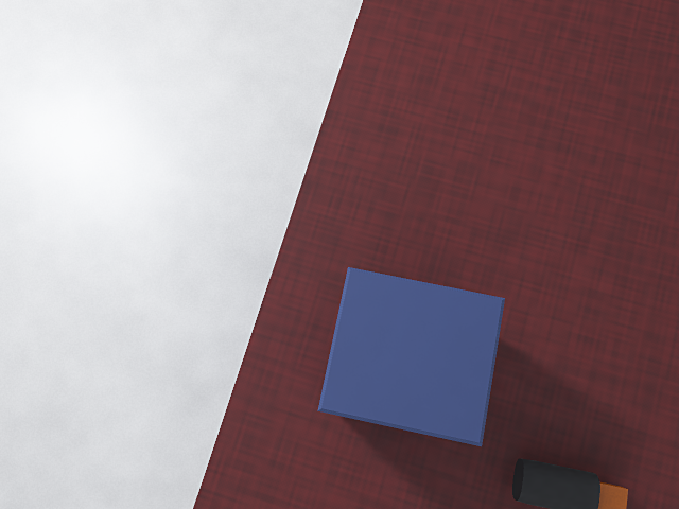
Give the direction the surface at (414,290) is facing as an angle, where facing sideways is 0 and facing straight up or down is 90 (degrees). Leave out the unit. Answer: 90
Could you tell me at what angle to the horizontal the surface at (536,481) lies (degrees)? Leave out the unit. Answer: 3
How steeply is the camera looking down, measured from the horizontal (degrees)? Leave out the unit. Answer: 78
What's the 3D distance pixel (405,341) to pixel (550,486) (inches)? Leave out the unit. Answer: 4
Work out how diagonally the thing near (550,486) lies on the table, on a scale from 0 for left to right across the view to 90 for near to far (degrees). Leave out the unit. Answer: 11
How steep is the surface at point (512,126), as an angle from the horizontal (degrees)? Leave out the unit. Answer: 0
